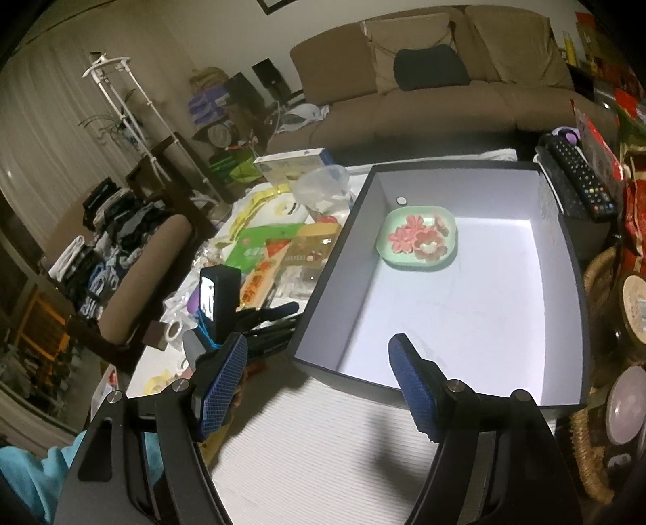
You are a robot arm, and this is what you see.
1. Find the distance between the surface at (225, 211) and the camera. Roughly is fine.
1.5 m
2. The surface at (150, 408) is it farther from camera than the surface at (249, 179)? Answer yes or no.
no
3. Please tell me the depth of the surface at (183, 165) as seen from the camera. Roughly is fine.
1.5 m
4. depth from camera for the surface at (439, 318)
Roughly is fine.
0.3 m
